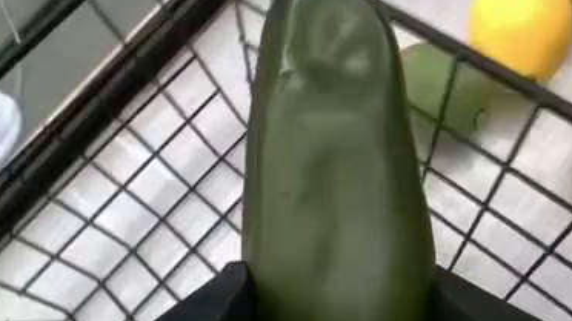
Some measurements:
Q1. The dark green cucumber at pixel (340,198) — depth (inches)? Just the number.
A1. 3.5

Q2. Does the spot at pixel (555,263) lie beyond 4 inches of the camera?
A2. Yes.

Q3. How far is the spot at pixel (59,205) from me, looking through this camera (inches)? Just the number.
A3. 11.5

Q4. What distance separates the spot at pixel (282,306) from the camera (inches)? Just the number.
A4. 3.5

Q5. Find which of the spot at pixel (526,291) and the spot at pixel (374,277) lies farther from the camera.
A5. spot at pixel (526,291)

